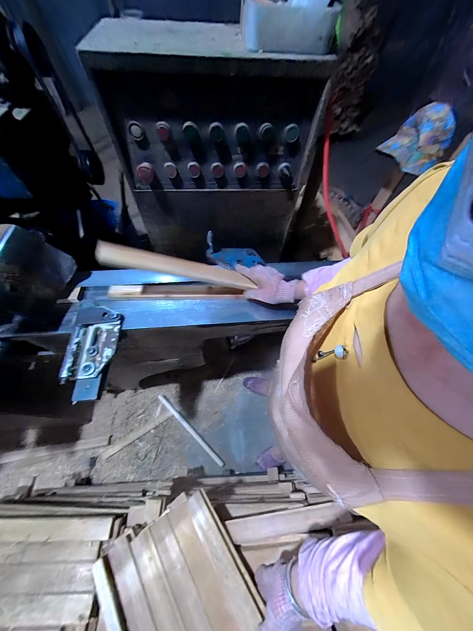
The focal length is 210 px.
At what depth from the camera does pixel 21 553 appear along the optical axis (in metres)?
0.496

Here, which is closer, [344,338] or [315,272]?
[344,338]

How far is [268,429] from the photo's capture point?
3.763ft

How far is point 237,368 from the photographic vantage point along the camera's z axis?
131.3 centimetres

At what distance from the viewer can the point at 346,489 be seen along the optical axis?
20.0cm

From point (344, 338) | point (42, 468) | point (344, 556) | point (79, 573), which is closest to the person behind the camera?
point (344, 338)

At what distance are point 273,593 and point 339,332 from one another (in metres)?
0.506

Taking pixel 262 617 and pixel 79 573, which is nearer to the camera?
pixel 262 617

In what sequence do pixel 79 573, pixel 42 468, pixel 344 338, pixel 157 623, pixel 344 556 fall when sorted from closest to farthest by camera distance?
pixel 344 338 → pixel 344 556 → pixel 157 623 → pixel 79 573 → pixel 42 468

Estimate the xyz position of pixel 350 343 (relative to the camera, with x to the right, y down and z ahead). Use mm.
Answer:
(124, 30, 233)

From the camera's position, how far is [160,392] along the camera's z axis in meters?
1.243

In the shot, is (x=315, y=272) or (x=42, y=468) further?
(x=42, y=468)

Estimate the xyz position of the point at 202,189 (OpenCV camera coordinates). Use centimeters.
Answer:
(-8.8, -32.3, 55.3)

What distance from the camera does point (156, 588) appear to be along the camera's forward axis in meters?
0.426

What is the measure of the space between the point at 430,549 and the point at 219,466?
3.763 ft

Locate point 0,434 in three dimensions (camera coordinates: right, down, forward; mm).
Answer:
(-1247, 630, 1135)

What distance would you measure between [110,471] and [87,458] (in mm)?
130

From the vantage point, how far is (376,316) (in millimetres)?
213

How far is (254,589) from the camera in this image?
0.442m

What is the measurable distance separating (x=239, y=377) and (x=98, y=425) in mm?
800

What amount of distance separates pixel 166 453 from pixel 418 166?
1.666m

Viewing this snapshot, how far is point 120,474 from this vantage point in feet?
3.499

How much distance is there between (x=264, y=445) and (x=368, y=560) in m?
0.902
